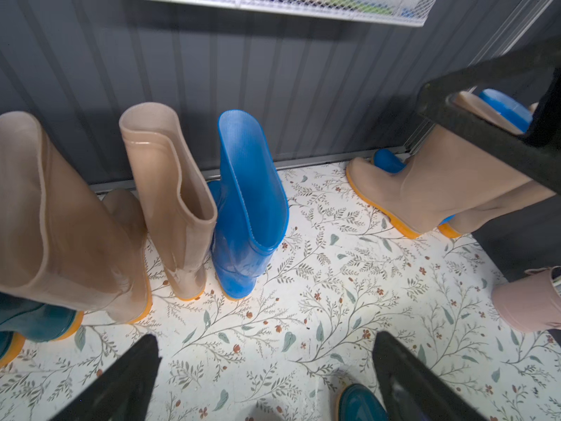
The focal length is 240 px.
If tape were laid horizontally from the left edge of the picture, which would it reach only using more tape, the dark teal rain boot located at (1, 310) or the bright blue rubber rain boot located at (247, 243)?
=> the bright blue rubber rain boot
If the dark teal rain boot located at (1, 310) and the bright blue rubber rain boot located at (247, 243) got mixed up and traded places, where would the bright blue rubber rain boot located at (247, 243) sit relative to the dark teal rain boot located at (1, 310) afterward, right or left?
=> left
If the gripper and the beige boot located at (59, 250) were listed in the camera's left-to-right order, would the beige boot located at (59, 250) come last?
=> no
